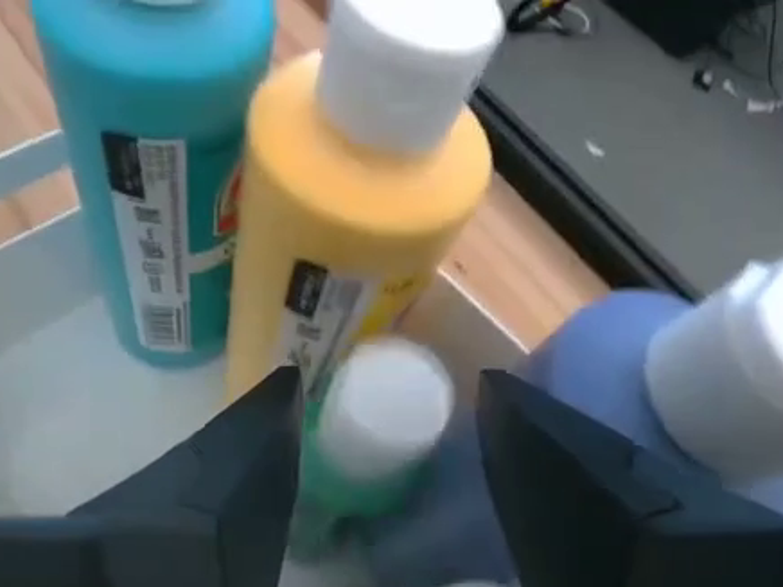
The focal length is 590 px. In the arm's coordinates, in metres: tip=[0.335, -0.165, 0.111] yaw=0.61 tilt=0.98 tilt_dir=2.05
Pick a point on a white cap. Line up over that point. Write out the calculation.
White cap: pixel (381, 399)
Where the gripper would land: (388, 443)
Error right in the image ≈ -0.001 m
Error up in the image ≈ 0.008 m
Image right, in the arm's axes = (cos(yaw), sin(yaw)) = (cos(0.61), sin(0.61)) = (0.820, 0.573)
Image up, in the arm's axes = (-sin(yaw), cos(yaw)) = (-0.573, 0.820)
Move = error right × image right + error up × image up = -0.001 × (0.820, 0.573) + 0.008 × (-0.573, 0.820) = (-0.005, 0.006) m
New position = tip + move = (0.335, -0.165) + (-0.005, 0.006) = (0.330, -0.159) m
Distance to move = √((-0.005)² + 0.006²) = 0.008 m
Lined up already (within 0.02 m)? 0.008 < 0.02, so yes
